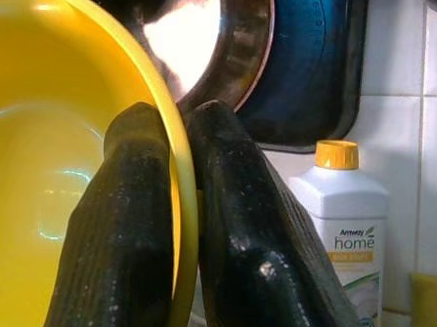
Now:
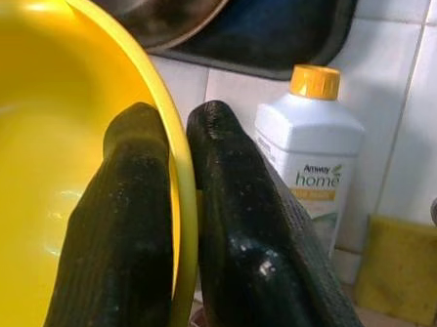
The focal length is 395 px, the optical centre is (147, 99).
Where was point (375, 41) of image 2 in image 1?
[383, 113]
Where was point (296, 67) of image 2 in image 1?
[318, 144]
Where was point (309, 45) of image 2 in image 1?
[325, 122]
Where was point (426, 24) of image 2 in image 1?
[424, 96]
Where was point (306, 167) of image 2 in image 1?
[342, 231]
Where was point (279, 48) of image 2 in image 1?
[300, 127]
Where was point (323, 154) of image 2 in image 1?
[355, 219]
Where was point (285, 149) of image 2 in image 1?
[321, 217]
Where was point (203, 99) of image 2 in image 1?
hidden
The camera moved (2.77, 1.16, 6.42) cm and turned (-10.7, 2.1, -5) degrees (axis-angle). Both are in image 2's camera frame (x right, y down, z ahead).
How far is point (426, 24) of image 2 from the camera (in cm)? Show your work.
Match in image 1: (424, 96)
Lens distortion: small
Without the rotation = (424, 96) rotated by (10.7, -2.1, 5) degrees = (409, 46)
Parallax in y = 46 - 24 = 22 px
Pixels from centre = 46 - 99 = -53 px
Depth = (focal length * move down - pixels from centre * move ahead) / parallax = (395 * 1.16 - (-53) * 6.42) / 22 = (458.2 - (-340.26)) / 22 = 798.46 / 22 = 36.3 cm
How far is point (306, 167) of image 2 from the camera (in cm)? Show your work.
Match in image 1: (342, 231)
Lens distortion: small
Without the rotation = (342, 231) rotated by (10.7, -2.1, 5) degrees = (308, 166)
Parallax in x = 308 - 306 = 2 px, too small to triangulate
Depth: about 32.3 cm
